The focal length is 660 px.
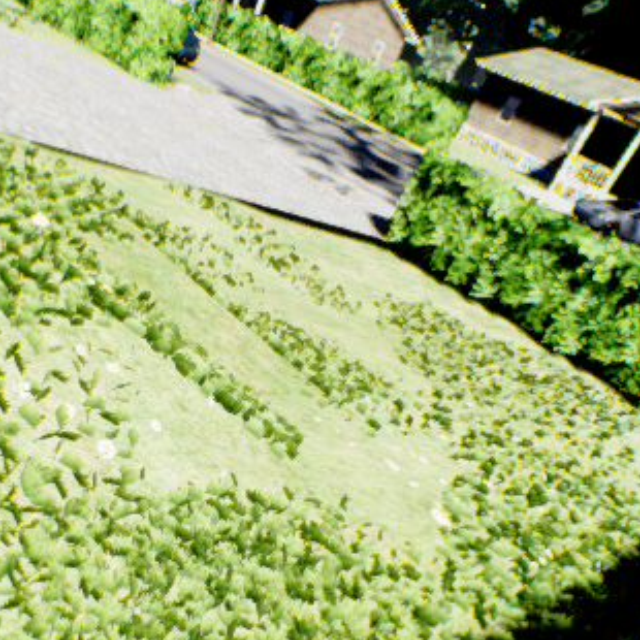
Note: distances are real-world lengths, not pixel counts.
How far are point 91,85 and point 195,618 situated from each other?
1372cm

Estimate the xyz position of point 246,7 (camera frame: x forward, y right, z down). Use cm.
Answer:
(5802, -653, -2493)

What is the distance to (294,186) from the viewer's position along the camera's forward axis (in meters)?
14.5

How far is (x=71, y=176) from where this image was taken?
659 centimetres

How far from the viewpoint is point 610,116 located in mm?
41195

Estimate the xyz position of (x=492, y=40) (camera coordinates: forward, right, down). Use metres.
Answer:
(88.96, 19.17, -32.03)

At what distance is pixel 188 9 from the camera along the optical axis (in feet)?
63.0

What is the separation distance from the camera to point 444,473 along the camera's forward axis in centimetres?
511

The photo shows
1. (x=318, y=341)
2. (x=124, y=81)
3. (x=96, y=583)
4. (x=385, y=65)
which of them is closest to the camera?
(x=96, y=583)

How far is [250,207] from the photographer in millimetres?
11072

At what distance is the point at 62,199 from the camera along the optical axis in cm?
527

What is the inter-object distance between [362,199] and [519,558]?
1314 cm

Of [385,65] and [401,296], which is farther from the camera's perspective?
[385,65]

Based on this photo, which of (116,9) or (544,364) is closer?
(544,364)

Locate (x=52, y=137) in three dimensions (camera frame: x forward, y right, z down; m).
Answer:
(8.36, -3.42, -2.29)

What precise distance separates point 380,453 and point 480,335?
6103 millimetres

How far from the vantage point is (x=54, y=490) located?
2.60m

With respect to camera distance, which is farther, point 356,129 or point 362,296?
point 356,129

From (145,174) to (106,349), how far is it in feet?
21.6

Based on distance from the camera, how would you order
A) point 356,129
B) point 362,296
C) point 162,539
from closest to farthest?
point 162,539
point 362,296
point 356,129

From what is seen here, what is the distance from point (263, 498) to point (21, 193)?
131 inches

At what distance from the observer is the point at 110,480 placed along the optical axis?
2.80 metres

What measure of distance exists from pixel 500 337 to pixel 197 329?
296 inches
